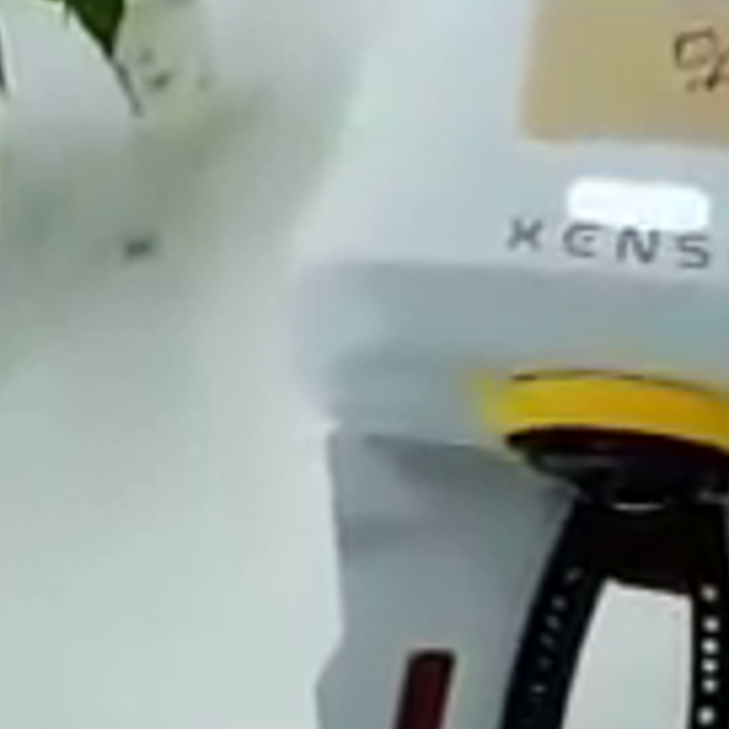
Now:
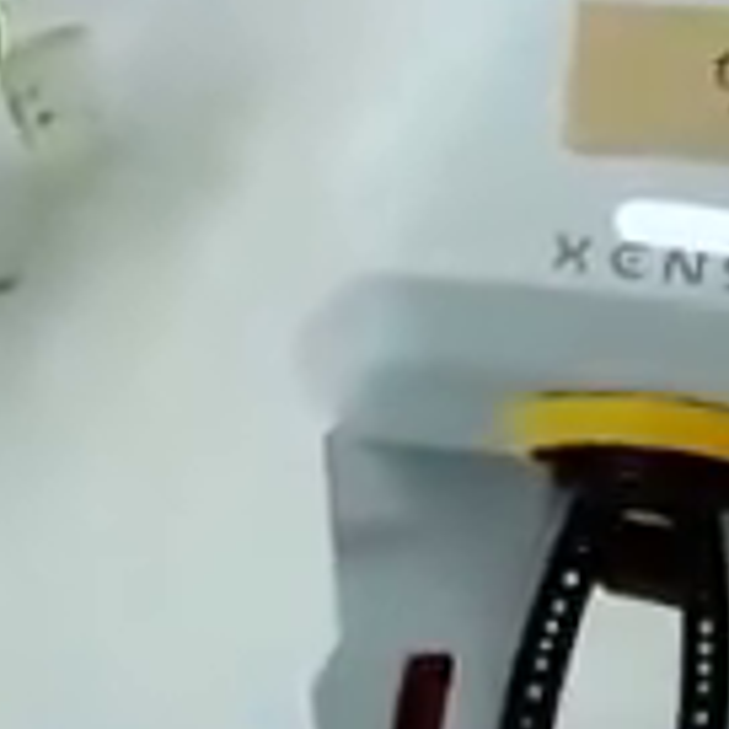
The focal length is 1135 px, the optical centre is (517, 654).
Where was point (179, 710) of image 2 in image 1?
hidden
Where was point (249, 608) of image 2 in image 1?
hidden
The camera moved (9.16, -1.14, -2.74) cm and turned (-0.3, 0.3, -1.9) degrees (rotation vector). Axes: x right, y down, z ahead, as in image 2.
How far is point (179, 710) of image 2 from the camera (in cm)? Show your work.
Same point in image 1: hidden, so can't triangulate
Depth ≈ 34.5 cm
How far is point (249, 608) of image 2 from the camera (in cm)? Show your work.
Same point in image 1: hidden, so can't triangulate
Depth ≈ 37.0 cm
